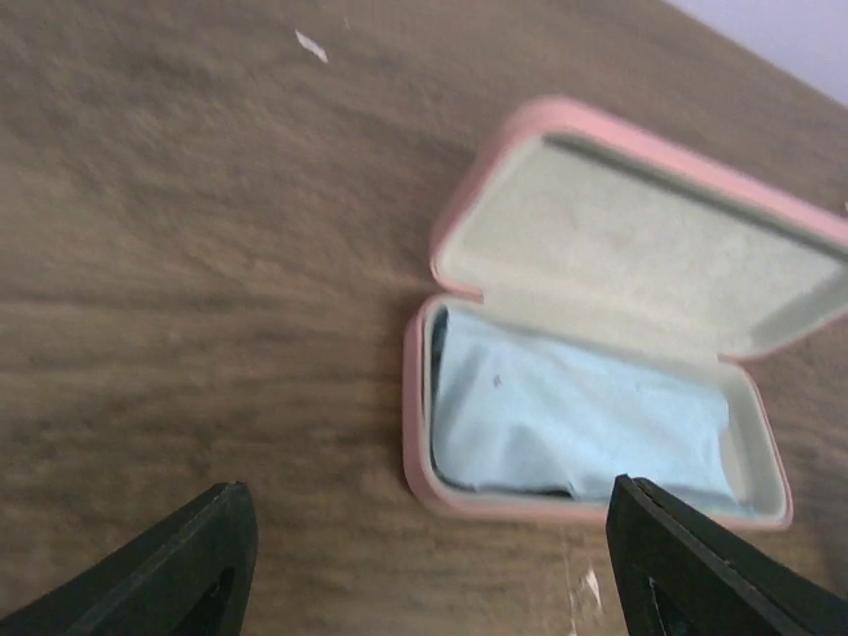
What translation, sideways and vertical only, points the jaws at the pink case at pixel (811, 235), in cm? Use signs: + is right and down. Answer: +12.3, -2.7
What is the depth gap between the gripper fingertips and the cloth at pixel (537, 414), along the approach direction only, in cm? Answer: 7.6
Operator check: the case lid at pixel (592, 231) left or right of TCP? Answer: right
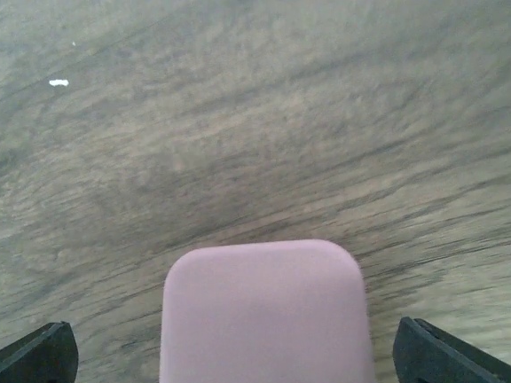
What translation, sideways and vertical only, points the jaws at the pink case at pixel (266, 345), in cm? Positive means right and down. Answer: +1.0, +1.1
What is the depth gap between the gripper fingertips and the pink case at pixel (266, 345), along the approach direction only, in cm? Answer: 0.9
